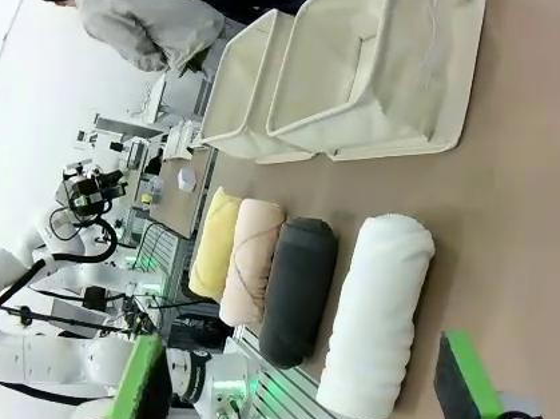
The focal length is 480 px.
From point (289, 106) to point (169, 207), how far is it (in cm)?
185.4

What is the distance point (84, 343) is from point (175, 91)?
349.0 cm

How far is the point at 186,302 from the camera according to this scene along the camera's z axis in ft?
7.135

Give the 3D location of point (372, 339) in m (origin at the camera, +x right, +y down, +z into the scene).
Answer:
(0.091, 0.129, 0.463)

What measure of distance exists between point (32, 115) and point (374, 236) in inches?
198.17

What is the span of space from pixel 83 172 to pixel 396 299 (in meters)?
0.985

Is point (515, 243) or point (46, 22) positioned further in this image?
point (46, 22)

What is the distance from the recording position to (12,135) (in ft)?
14.951

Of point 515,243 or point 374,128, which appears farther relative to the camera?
point 374,128

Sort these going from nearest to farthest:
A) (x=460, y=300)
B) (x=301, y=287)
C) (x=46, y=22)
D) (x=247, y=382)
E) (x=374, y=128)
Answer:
(x=460, y=300)
(x=374, y=128)
(x=301, y=287)
(x=247, y=382)
(x=46, y=22)

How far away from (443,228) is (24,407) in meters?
4.701

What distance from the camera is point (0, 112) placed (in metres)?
4.460

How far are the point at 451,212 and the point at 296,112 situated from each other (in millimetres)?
308

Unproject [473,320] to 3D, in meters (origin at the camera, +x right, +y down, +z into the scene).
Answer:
(0.183, 0.106, 0.428)

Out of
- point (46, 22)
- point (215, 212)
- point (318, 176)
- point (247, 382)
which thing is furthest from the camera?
point (46, 22)

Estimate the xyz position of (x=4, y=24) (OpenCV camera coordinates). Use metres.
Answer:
(-2.919, -1.941, 4.288)

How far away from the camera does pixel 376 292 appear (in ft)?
1.531

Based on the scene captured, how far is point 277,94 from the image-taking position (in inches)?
27.78

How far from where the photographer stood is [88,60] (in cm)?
472.6

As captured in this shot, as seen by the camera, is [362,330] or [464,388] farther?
[362,330]

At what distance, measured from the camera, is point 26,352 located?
0.907 meters

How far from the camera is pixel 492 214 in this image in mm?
441

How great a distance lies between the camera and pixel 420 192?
0.546m
